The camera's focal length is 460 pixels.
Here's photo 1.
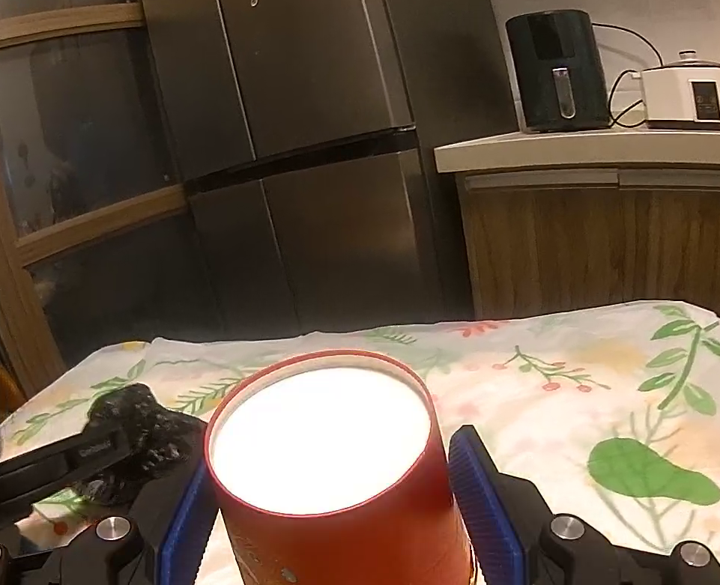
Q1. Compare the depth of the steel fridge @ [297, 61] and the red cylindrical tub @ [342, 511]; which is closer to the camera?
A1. the red cylindrical tub

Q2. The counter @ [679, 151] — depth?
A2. 58.5 cm

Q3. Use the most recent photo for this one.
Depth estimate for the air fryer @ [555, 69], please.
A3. 90.0 cm

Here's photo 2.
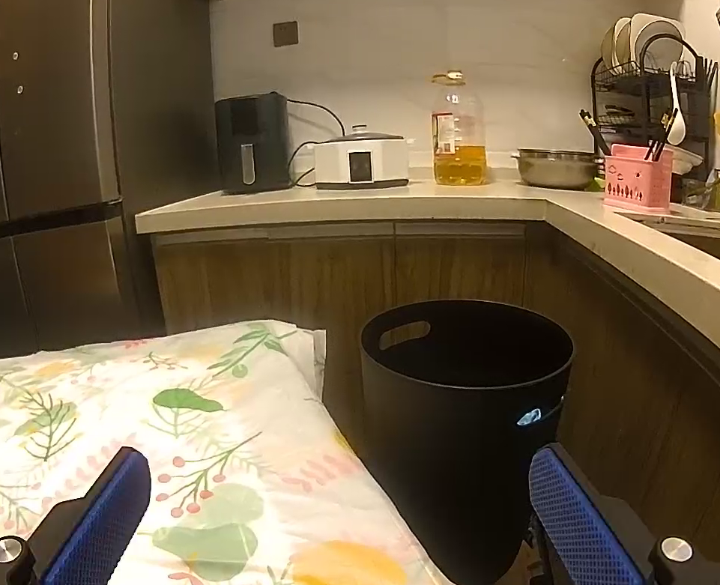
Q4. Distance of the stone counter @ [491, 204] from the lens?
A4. 95.7 cm

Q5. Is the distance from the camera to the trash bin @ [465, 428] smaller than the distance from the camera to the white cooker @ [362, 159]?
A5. yes

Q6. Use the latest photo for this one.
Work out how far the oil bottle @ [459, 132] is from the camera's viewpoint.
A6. 125.0 cm

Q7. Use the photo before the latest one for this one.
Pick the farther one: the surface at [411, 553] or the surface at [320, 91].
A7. the surface at [320, 91]

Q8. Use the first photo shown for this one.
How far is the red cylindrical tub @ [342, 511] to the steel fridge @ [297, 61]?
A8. 89.2 cm

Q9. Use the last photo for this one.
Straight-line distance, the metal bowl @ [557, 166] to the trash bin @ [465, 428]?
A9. 107.8 cm

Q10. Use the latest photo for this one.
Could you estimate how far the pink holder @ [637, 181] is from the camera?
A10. 81.3 cm

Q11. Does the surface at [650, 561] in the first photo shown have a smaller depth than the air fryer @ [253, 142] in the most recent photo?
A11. yes

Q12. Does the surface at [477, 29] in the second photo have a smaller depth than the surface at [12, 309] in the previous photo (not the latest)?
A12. no

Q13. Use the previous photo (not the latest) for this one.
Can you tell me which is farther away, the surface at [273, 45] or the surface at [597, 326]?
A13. the surface at [273, 45]

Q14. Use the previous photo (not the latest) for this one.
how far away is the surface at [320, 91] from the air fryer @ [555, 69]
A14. 53.9 cm

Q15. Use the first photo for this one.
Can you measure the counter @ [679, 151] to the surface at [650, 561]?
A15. 74.4 cm

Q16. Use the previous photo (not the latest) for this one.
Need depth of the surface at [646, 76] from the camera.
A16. 78.7 cm

